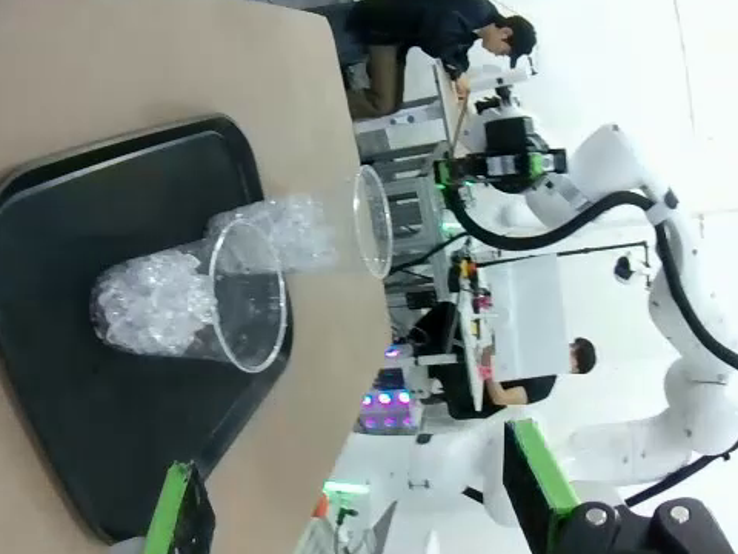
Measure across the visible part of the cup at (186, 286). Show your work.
Physical span: about 12.4 cm
Opposite edges: (103, 273), (287, 303)
Span in the image = sqrt((287 - 103)^2 + (303 - 273)^2) = 186 px
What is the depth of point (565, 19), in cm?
321.2
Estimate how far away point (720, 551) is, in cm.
7.8
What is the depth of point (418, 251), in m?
2.595
